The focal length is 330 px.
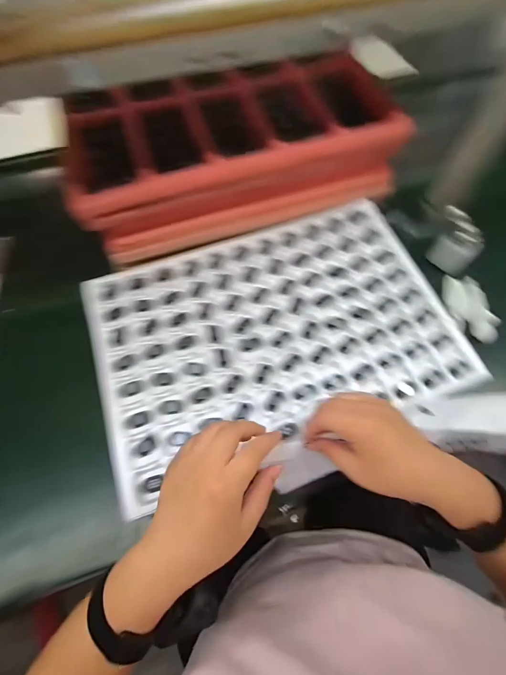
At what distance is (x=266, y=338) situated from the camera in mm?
486

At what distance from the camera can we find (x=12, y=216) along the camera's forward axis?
2.478 feet

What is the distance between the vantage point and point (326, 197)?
0.554m

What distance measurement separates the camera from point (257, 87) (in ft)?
1.689

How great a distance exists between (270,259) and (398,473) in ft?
1.223

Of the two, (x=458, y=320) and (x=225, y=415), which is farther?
(x=458, y=320)

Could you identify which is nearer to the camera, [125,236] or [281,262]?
[125,236]

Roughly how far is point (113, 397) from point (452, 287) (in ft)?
1.882

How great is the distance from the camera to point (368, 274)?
1.763ft

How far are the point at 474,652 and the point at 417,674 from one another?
3.9 centimetres

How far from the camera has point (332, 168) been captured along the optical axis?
518 mm

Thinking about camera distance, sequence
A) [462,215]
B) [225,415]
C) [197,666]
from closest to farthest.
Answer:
[197,666]
[225,415]
[462,215]

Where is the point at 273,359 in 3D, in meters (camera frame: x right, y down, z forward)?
(0.030, 0.031, 0.472)

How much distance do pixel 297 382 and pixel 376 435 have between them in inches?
6.72

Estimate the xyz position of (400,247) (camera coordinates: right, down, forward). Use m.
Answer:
(0.248, -0.151, 0.554)

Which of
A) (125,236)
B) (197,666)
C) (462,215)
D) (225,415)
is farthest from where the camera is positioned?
(462,215)

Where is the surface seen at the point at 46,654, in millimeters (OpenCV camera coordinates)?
(-179, 275, 285)

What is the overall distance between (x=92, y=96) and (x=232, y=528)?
0.582 metres

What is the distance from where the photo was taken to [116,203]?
1.506ft

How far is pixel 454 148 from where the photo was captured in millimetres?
541

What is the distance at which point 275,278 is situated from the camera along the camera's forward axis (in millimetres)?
534

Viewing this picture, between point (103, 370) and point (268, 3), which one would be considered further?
point (103, 370)

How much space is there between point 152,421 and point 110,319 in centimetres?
17.2
